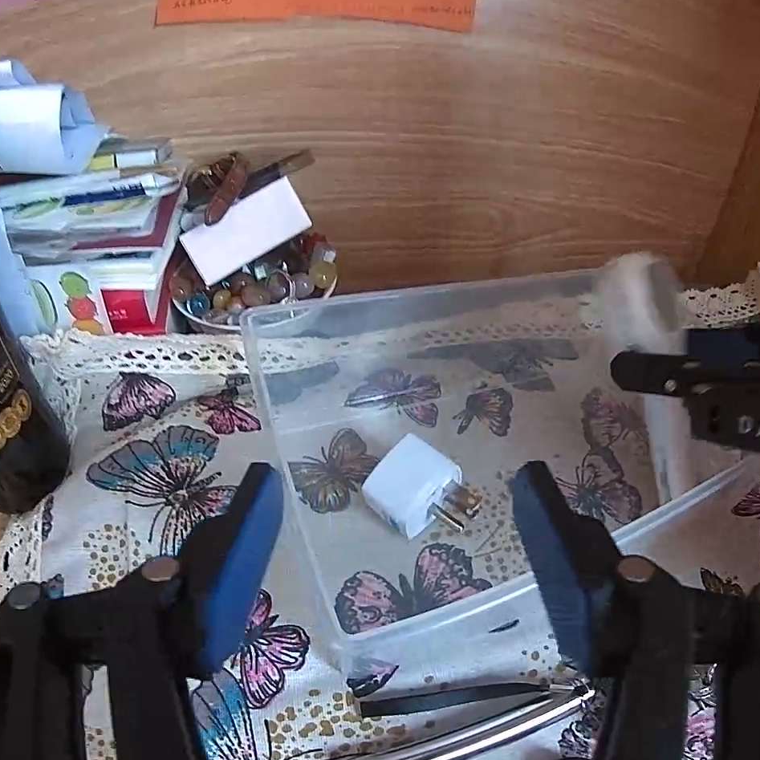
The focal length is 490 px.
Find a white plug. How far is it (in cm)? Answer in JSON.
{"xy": [413, 498], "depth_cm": 20.4}
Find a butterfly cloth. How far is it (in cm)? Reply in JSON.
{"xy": [159, 473], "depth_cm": 21.9}
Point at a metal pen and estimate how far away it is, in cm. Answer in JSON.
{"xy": [464, 745], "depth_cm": 14.0}
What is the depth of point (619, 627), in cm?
6.5
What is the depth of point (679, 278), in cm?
47.7
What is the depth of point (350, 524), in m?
0.22
